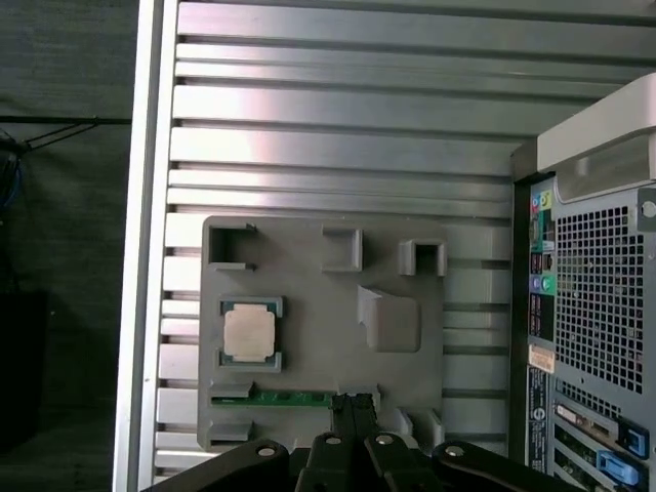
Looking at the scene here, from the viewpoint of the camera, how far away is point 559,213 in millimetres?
315

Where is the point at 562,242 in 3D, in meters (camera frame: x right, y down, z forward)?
(0.182, -0.006, 0.311)

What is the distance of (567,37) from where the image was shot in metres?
0.384

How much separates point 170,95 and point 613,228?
0.372m

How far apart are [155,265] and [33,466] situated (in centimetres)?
123.1

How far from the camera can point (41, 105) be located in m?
1.230

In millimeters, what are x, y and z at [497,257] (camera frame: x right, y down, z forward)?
(159, 7, 375)

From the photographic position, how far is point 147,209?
1.233 ft

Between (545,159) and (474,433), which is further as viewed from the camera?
(474,433)

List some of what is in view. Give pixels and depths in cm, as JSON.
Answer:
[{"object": "green memory stick", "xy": [278, 398], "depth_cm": 34.6}, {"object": "cpu", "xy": [248, 332], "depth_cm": 34.8}]

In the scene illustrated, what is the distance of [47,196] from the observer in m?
1.212

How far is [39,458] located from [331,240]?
1.320 metres

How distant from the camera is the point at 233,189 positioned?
37.5 cm

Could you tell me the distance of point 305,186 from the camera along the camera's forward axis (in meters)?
0.375

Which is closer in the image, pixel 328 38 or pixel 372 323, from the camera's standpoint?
pixel 372 323

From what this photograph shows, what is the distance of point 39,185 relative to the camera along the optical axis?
1.214 metres

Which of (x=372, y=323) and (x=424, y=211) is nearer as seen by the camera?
(x=372, y=323)

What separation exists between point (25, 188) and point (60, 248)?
0.217 m
